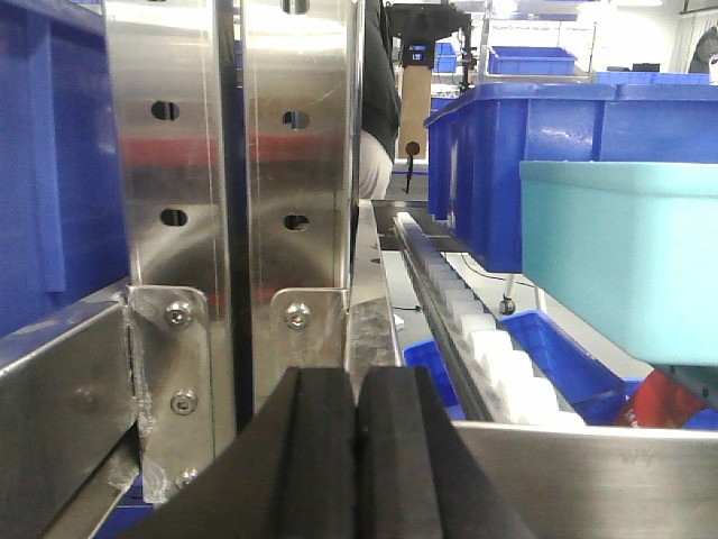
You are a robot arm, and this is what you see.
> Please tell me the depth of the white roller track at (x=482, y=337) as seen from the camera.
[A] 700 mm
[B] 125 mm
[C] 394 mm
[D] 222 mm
C
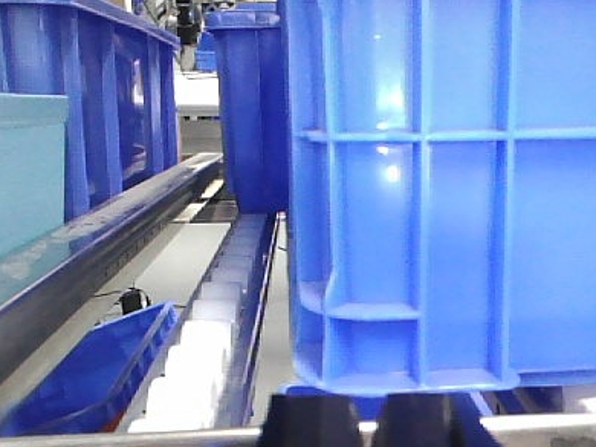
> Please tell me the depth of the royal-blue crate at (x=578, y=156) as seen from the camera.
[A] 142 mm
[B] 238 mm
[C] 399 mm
B
